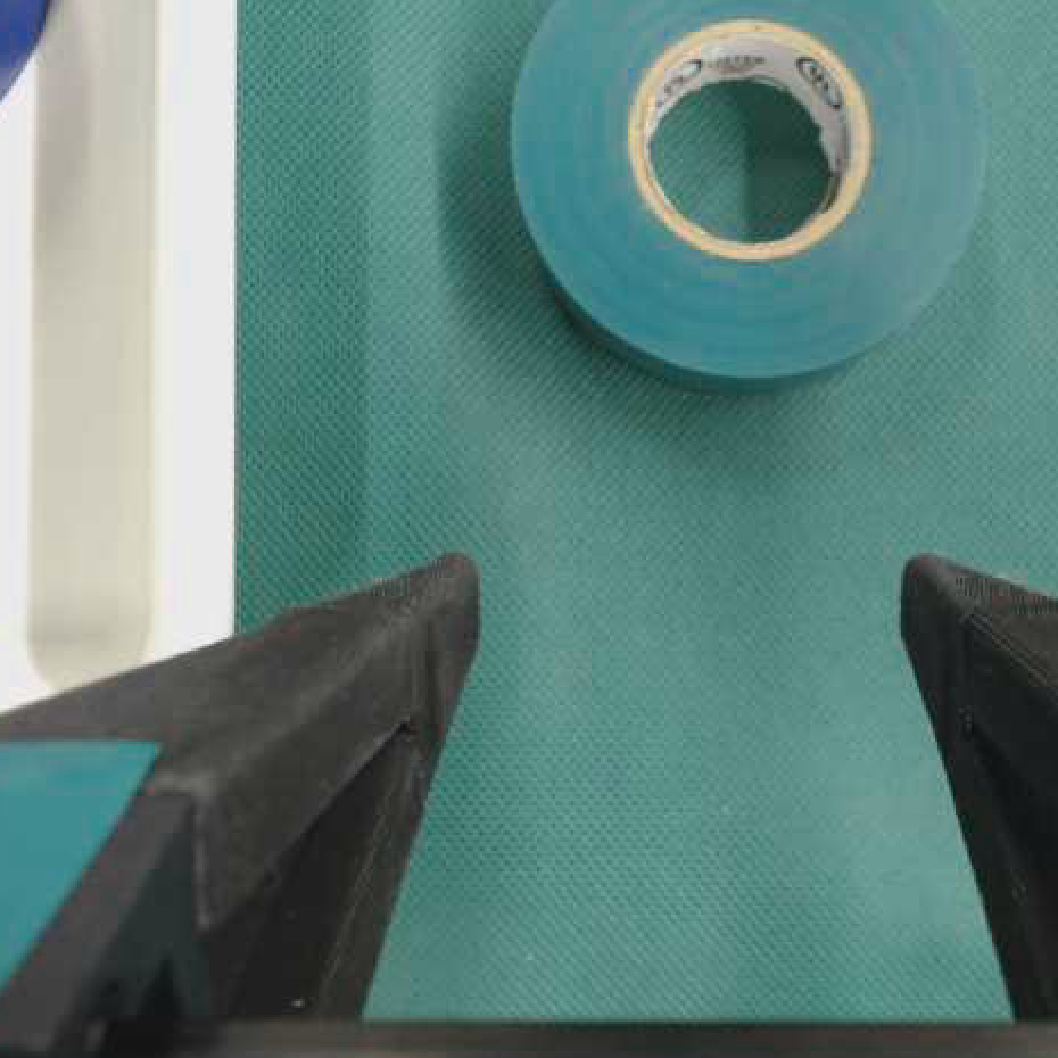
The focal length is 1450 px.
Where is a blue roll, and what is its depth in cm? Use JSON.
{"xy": [713, 312], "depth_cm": 21.7}
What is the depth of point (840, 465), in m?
0.234
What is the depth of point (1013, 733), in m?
0.128
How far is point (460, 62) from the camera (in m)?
0.235
